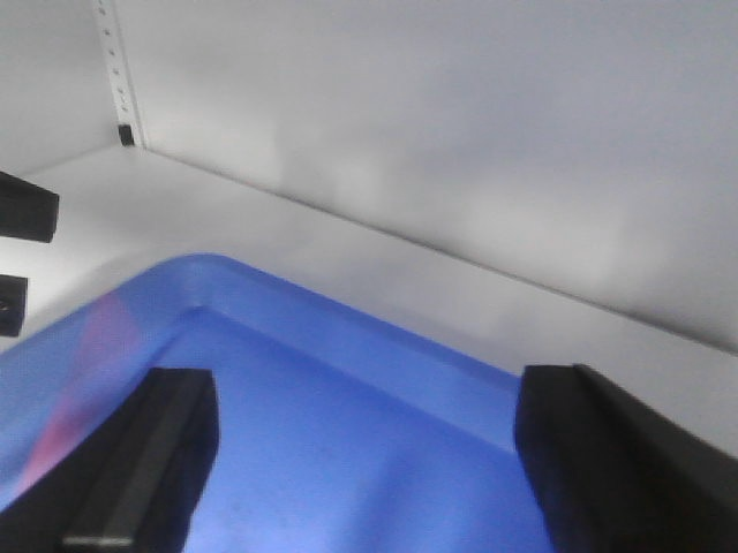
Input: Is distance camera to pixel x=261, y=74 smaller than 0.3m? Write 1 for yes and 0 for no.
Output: 0
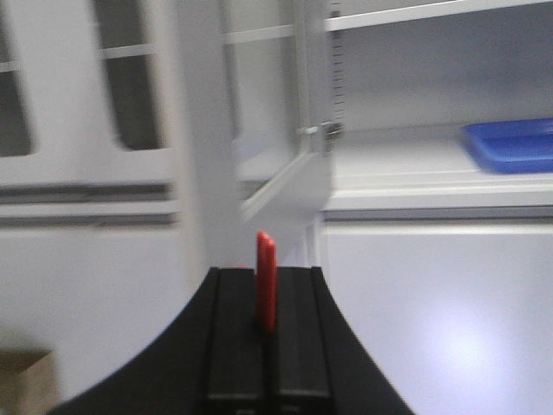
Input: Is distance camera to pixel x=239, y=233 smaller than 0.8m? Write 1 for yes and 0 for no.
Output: 1
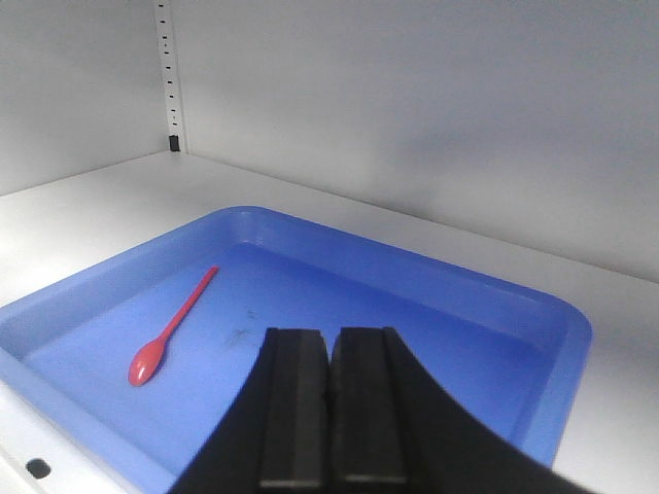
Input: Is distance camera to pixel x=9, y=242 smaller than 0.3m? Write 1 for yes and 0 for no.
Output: 0
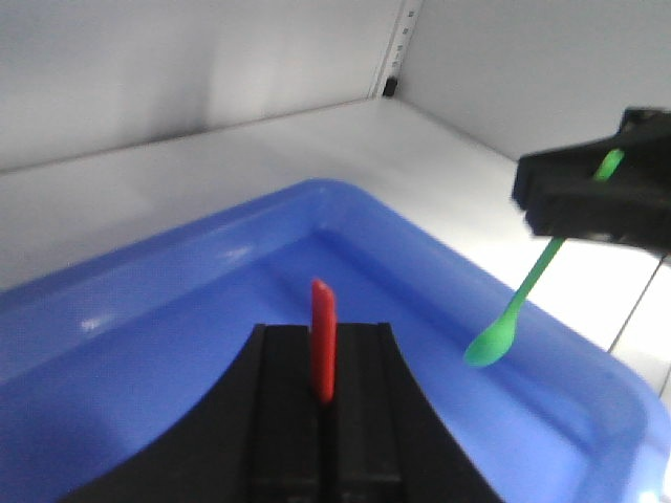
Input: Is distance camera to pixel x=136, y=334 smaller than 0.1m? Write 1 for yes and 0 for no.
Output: 0
